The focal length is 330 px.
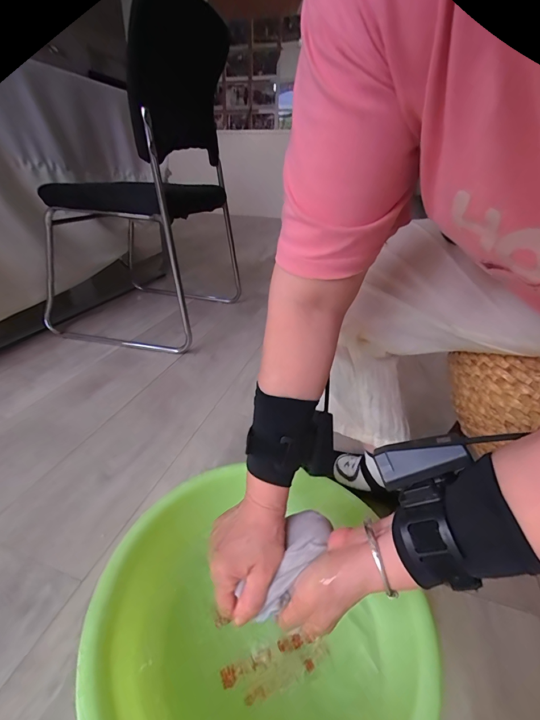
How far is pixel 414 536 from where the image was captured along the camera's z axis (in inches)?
9.82

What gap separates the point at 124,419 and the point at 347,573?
0.606 m

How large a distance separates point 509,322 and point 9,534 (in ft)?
2.410

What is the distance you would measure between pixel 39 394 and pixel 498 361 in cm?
93.8

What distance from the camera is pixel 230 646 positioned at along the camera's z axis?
40.4cm

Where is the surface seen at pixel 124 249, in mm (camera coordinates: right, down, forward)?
(-584, -446, 1292)

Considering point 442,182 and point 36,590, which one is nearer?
point 442,182

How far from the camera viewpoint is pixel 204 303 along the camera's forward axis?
1319 mm

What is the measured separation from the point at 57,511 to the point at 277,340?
0.504 metres

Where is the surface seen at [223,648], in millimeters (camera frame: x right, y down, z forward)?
(-54, 337, 400)

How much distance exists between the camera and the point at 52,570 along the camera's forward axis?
0.469 metres

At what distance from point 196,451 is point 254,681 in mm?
361

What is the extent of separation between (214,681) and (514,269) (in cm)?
48.9

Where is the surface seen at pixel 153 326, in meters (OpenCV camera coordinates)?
(-0.416, -0.123, 1.161)

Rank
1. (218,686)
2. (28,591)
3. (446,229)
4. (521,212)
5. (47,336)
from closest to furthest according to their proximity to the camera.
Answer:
(521,212) < (446,229) < (218,686) < (28,591) < (47,336)

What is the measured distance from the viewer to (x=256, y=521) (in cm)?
32.9

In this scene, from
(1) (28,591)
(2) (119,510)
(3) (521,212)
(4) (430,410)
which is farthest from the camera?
(4) (430,410)

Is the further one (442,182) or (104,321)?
(104,321)

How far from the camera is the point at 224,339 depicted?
1.070 m

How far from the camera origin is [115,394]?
0.814 metres

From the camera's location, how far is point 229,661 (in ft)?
1.292

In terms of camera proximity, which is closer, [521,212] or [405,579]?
[521,212]

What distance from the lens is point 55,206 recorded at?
915mm
